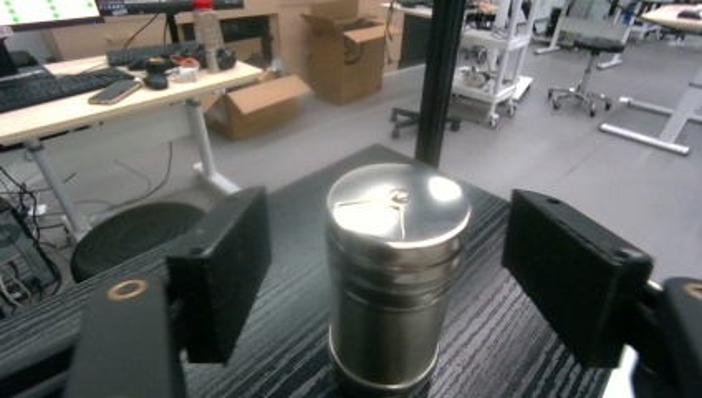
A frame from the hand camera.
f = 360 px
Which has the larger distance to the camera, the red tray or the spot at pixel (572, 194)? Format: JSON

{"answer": null}

